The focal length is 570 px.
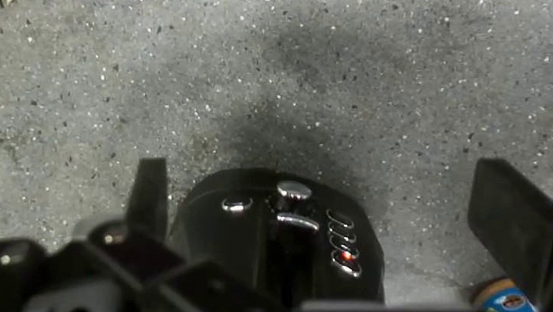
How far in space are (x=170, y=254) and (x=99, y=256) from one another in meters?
0.014

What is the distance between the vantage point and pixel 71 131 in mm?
420

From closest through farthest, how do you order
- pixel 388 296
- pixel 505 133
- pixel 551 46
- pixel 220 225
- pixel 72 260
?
pixel 72 260, pixel 220 225, pixel 551 46, pixel 505 133, pixel 388 296

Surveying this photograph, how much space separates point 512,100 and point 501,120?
0.051ft

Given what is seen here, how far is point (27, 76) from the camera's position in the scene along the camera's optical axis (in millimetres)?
402

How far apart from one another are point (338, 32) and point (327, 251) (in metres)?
0.149

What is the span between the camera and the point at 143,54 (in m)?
0.398

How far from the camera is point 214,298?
0.296 feet

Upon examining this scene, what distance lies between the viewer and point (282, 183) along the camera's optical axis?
41.2 cm

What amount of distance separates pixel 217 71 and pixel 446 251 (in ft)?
0.767

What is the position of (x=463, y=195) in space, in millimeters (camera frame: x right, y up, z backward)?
(141, -29, -453)

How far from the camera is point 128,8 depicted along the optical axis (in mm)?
384

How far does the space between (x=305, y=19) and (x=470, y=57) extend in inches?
4.59

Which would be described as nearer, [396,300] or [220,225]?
[220,225]

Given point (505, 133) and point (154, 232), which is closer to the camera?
point (154, 232)

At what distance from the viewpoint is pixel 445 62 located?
0.406m

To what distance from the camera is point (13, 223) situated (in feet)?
1.488

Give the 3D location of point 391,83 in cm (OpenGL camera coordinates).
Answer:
(8.1, 5.2, -41.3)

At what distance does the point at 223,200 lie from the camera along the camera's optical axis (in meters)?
0.402

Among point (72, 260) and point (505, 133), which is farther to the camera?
point (505, 133)

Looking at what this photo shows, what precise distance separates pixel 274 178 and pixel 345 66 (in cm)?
9.7

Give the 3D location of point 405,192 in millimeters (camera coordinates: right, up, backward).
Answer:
(97, -27, -451)

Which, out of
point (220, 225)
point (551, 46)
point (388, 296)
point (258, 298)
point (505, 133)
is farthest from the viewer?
point (388, 296)
